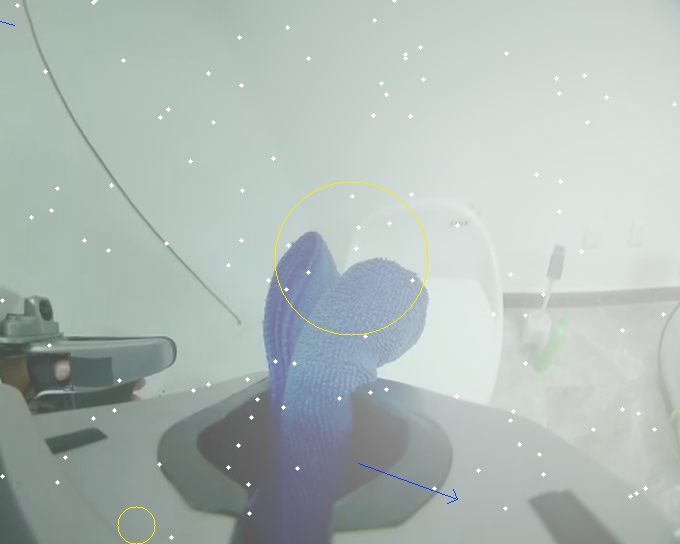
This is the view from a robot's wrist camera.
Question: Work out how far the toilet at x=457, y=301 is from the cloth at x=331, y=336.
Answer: approx. 0.49m

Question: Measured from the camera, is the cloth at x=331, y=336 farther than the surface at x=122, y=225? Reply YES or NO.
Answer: NO

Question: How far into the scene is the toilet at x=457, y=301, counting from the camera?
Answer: approx. 0.48m

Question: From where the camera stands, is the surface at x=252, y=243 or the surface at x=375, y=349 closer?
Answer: the surface at x=375, y=349

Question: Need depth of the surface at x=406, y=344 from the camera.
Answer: approx. 0.10m

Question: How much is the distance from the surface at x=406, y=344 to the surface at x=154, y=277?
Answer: approx. 0.64m

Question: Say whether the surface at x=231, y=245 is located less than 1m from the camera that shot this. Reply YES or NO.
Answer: YES

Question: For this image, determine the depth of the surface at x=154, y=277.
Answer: approx. 0.46m

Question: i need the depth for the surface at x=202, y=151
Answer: approx. 0.56m

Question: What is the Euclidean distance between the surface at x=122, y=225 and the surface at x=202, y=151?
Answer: approx. 0.36m

